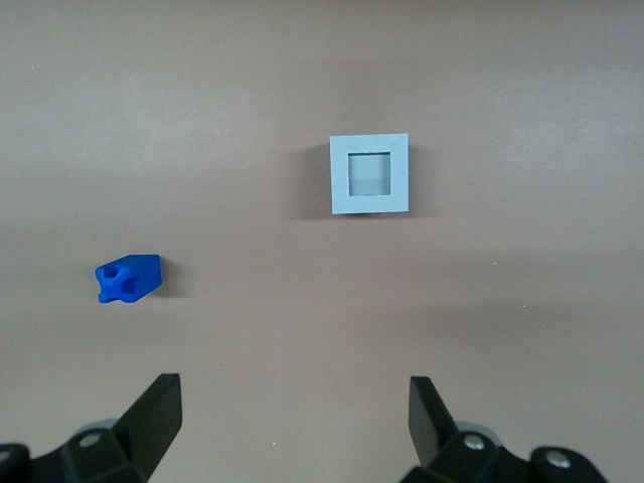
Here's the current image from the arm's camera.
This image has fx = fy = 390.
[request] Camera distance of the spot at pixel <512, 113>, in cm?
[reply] 51.9 cm
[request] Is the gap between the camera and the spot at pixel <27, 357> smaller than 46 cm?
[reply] no
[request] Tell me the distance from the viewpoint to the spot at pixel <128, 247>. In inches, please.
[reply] 21.7 in
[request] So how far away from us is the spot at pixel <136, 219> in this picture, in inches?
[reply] 21.4 in
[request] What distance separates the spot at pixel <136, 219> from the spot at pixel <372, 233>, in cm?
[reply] 33.4 cm
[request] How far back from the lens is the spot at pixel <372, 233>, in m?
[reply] 0.547 m
